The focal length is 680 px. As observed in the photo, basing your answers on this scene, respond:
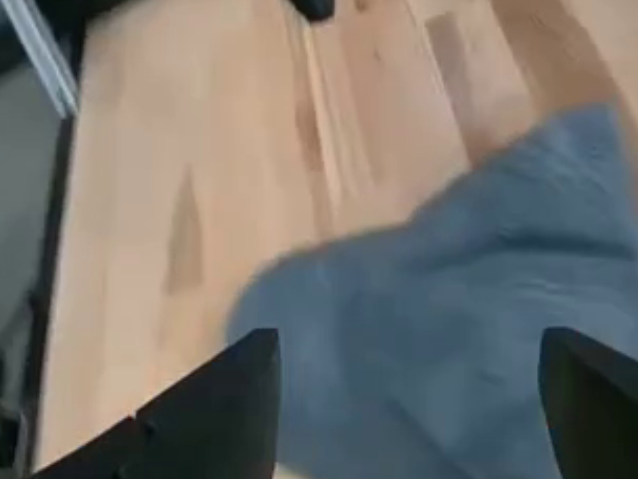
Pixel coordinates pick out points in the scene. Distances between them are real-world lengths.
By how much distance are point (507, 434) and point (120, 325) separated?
0.976 feet

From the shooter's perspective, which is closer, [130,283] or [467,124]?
[467,124]

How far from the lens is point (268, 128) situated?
1.587 feet

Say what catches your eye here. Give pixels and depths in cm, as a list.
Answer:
- cap (450, 352): 26.3 cm

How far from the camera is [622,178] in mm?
275

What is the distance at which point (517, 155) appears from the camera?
0.283 meters

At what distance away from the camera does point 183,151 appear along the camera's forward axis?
52.1cm

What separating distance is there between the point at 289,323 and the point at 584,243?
0.471ft

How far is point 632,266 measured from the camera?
9.87 inches

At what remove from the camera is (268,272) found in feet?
1.178

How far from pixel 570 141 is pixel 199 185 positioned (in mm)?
286

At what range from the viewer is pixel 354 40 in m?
0.485

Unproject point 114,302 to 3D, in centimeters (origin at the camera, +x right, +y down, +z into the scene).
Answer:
(-14.1, 4.3, 47.6)

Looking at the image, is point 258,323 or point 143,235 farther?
point 143,235

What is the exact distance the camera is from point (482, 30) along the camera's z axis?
1.398ft

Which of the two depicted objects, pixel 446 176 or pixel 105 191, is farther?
pixel 105 191

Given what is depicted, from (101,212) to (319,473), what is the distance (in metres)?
0.303

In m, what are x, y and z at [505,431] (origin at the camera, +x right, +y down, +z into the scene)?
(0.068, 0.070, 0.244)
